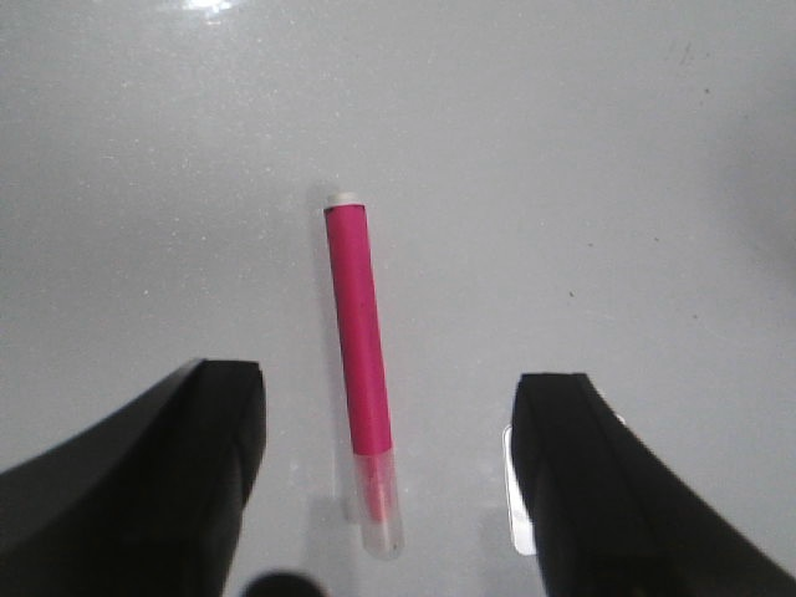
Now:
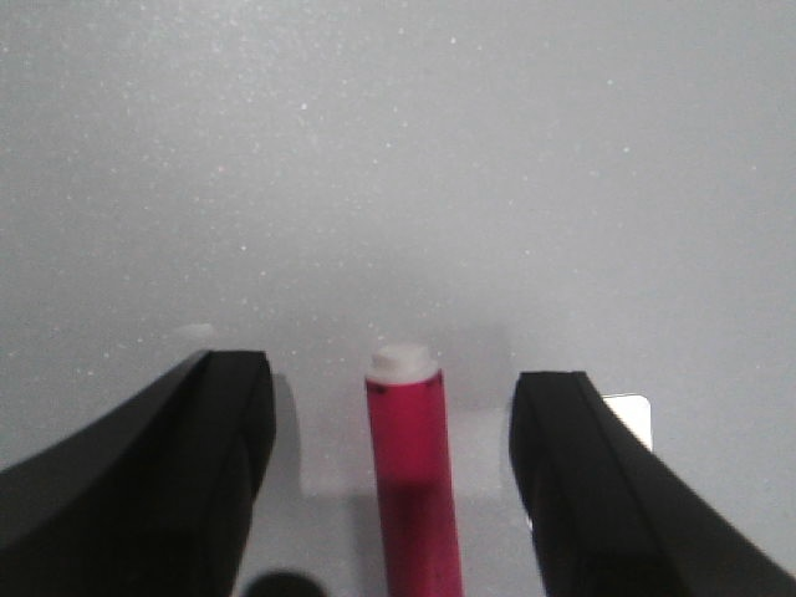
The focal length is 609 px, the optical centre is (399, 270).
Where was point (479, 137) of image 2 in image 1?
[384, 89]
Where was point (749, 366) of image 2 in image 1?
[537, 212]
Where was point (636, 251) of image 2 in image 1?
[471, 150]
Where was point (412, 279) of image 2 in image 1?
[350, 164]
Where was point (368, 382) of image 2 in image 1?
[326, 207]
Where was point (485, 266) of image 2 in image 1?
[389, 157]
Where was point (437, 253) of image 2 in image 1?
[363, 150]
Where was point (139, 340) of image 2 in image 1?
[207, 194]
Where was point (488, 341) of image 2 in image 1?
[392, 197]
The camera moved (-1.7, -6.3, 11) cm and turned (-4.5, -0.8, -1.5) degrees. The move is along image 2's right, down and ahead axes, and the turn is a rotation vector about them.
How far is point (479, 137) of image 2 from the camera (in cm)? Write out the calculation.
Match in image 1: (384, 89)
Lens distortion: small
Corrected for the turn = (384, 89) rotated by (4.5, 0.8, 1.5) degrees = (398, 35)
Parallax in y = 35 − 137 = -102 px
Pixels from centre = 35 − 270 = -235 px
Depth = (focal length × move down − pixels from centre × move ahead) ÷ parallax = (609 × (-6.3) − (-235) × 11) ÷ (-102) = (-3836.7 − (-2585)) ÷ (-102) = -1251.7 ÷ (-102) = 12.3 cm
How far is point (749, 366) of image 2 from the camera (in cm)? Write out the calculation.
Match in image 1: (537, 212)
Lens distortion: small
Corrected for the turn = (537, 212) rotated by (4.5, 0.8, 1.5) degrees = (550, 167)
Parallax in x = 550 − 749 = -199 px
Pixels from centre = 550 − 399 = 151 px
Depth = (focal length × move right − pixels from centre × move ahead) ÷ parallax = (609 × (-1.7) − 151 × 11) ÷ (-199) = (-1035.3 − 1661) ÷ (-199) = -2696.3 ÷ (-199) = 13.5 cm
